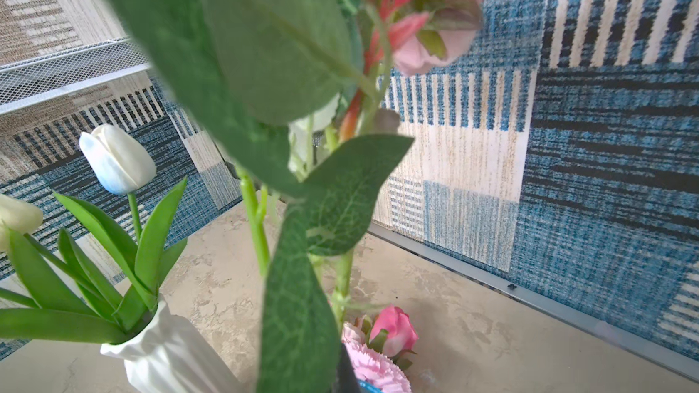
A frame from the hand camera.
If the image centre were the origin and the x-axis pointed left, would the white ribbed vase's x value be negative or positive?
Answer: positive
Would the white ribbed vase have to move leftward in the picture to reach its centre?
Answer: no
